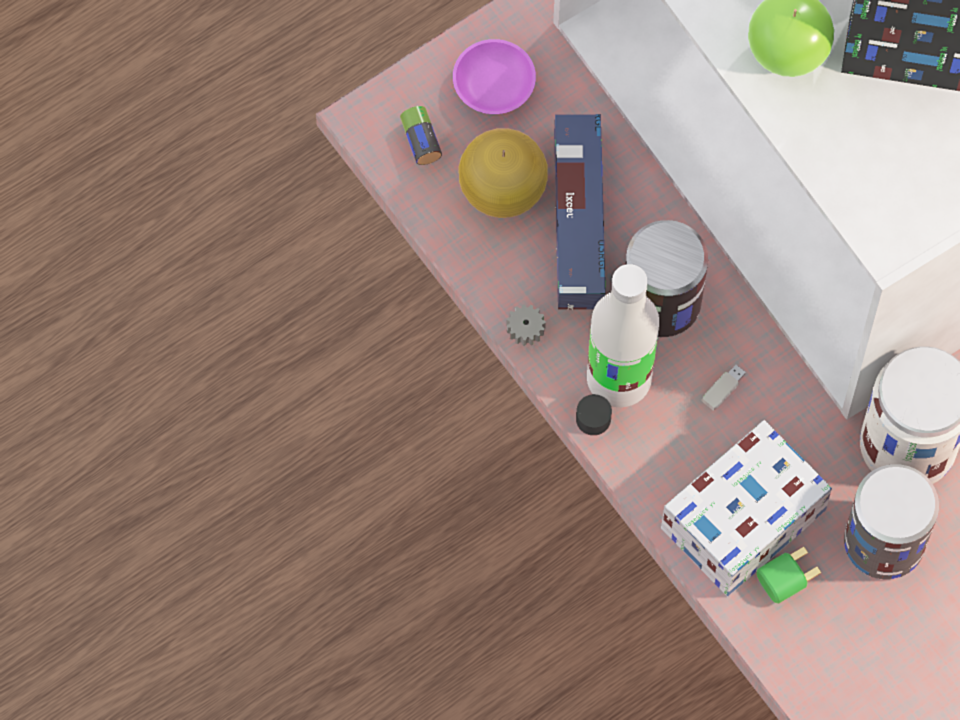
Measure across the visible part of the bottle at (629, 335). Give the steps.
Real span ≈ 5.8 cm
Opposite edges: (590, 332), (656, 338)
Span in pixels = √((656 - 590)² + (338 - 332)²) = 66 px
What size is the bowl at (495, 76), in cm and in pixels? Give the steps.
Real span ≈ 7.8 cm
Opposite edges: (453, 76), (535, 76)
Span in pixels = 535 - 453 = 82 px
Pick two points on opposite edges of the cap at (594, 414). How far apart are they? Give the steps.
Real span ≈ 3.8 cm
Opposite edges: (594, 394), (594, 435)
Span in pixels = 435 - 394 = 41 px
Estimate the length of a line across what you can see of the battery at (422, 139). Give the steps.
Real span ≈ 5.6 cm
Opposite edges: (411, 107), (430, 162)
Span in pixels = √((430 - 411)² + (162 - 107)²) = 58 px
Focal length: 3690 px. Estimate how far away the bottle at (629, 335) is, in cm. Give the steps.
Depth = focal length · real span / span in pixels = 3690 · 5.8 / 66 = 324.3 cm
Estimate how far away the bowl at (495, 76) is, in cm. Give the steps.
Depth = focal length · real span / span in pixels = 3690 · 7.8 / 82 = 351.0 cm
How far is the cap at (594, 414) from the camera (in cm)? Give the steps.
Depth = focal length · real span / span in pixels = 3690 · 3.8 / 41 = 342.0 cm
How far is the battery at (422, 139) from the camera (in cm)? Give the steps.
Depth = focal length · real span / span in pixels = 3690 · 5.6 / 58 = 356.3 cm
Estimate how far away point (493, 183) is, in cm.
340.0
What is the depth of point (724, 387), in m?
3.39
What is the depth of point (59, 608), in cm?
418.0
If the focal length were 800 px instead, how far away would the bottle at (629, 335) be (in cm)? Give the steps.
Depth = focal length · real span / span in pixels = 800 · 5.8 / 66 = 70.3 cm
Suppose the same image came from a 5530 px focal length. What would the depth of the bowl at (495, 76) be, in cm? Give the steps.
Depth = focal length · real span / span in pixels = 5530 · 7.8 / 82 = 526.0 cm
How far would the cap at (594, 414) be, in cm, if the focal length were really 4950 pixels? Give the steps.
Depth = focal length · real span / span in pixels = 4950 · 3.8 / 41 = 458.8 cm
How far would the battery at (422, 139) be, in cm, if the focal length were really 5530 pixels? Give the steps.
Depth = focal length · real span / span in pixels = 5530 · 5.6 / 58 = 533.9 cm
